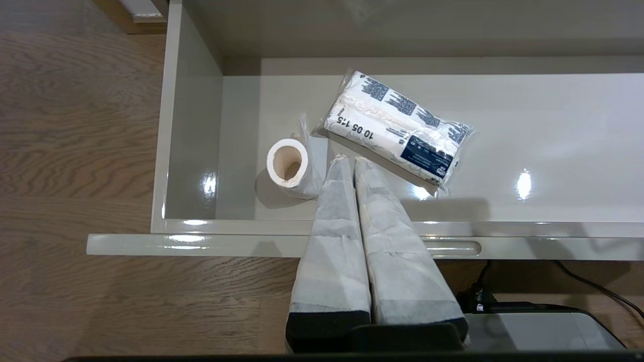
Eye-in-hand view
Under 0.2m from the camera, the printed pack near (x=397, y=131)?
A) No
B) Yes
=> A)
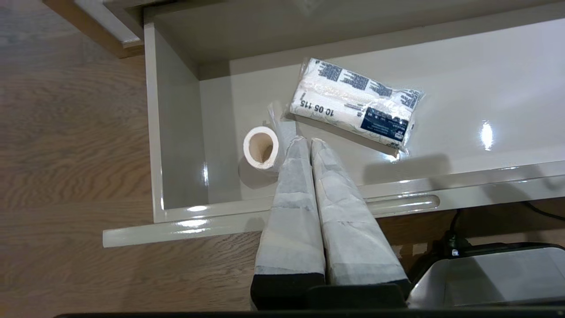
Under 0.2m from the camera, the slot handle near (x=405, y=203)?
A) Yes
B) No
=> B)
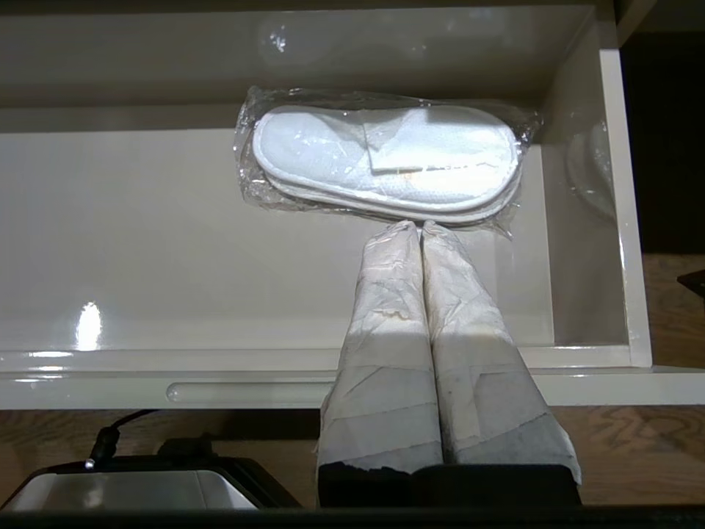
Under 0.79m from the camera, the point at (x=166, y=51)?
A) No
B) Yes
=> B)
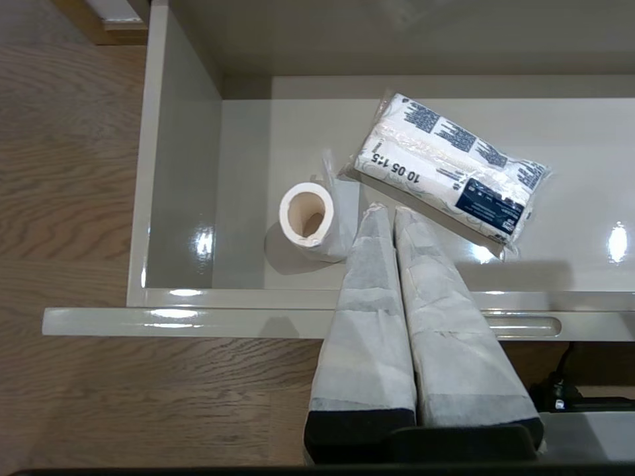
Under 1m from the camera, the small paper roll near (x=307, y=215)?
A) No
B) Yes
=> B)
